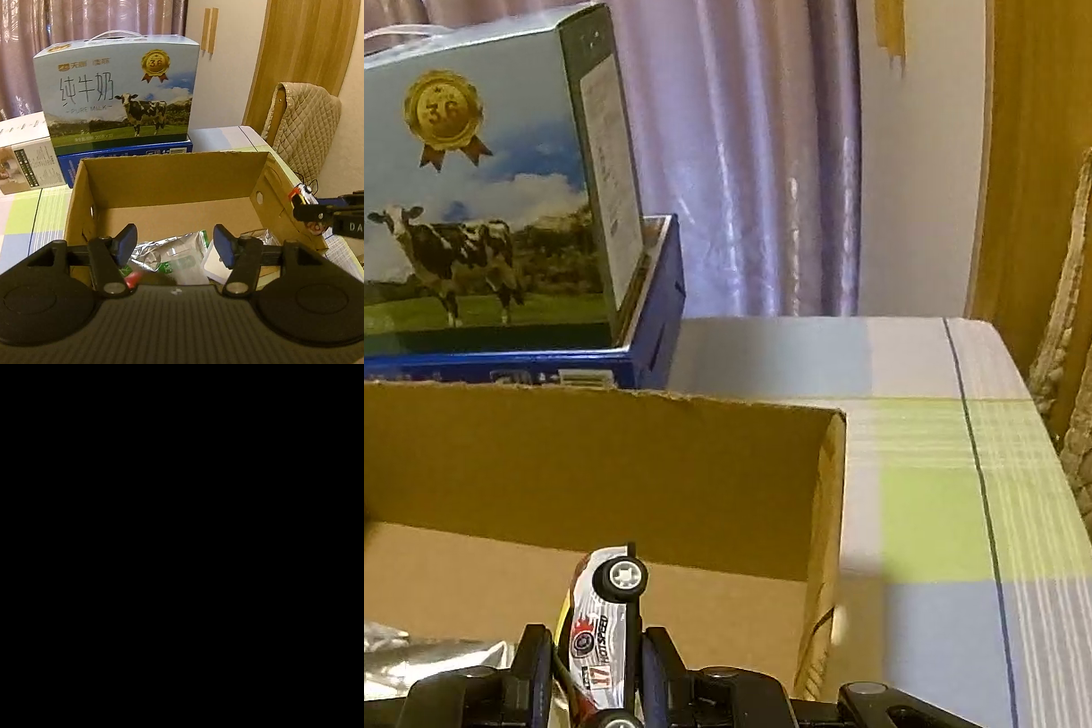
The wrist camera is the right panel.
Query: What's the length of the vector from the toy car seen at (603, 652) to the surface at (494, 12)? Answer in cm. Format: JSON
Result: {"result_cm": 143}
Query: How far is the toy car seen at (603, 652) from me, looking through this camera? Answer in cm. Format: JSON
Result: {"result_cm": 12}
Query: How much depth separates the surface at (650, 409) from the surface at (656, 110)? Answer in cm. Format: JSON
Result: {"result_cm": 101}
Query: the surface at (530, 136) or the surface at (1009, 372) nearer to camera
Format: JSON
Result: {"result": "surface at (530, 136)"}
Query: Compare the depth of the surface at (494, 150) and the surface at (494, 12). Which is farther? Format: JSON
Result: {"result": "surface at (494, 12)"}
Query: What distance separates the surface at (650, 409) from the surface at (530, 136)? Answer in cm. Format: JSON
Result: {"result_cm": 16}
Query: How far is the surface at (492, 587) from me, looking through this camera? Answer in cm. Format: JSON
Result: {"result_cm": 37}
